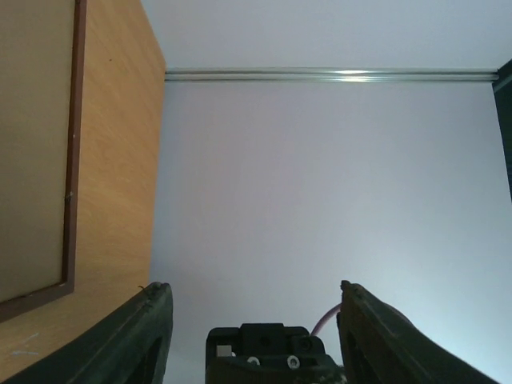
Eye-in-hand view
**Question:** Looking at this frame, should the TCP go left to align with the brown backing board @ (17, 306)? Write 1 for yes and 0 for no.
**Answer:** 1

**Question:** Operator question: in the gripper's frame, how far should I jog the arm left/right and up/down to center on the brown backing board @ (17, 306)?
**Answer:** Move the gripper 226mm left and 154mm down.

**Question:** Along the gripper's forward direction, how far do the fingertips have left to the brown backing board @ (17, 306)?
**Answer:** The brown backing board @ (17, 306): 141mm.

